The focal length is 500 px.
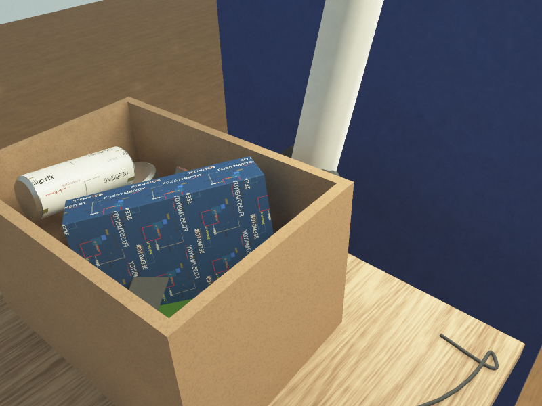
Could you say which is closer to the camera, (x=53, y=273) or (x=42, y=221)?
(x=53, y=273)

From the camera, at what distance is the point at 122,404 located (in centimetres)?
54.0

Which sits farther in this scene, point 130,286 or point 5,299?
point 5,299

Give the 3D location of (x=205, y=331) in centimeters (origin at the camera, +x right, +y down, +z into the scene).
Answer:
(-5.3, 10.4, 40.2)

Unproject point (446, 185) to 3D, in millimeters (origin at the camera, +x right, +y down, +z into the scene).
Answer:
(265, -26, 751)

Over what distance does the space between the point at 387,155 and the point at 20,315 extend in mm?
585

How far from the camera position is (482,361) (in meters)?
0.594

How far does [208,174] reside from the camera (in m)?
0.549

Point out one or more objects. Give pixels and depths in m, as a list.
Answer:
- can (72, 181): 0.569 m
- box (173, 227): 0.524 m

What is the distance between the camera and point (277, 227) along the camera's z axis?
626 mm

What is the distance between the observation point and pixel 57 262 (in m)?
0.449

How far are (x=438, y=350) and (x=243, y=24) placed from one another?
62.1cm

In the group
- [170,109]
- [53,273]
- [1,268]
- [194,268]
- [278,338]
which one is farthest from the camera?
[170,109]

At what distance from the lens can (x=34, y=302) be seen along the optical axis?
0.579 meters

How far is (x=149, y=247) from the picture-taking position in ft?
1.725

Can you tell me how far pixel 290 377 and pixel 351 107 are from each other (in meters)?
0.323

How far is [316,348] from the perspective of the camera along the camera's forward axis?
0.614 m

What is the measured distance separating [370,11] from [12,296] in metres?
0.554
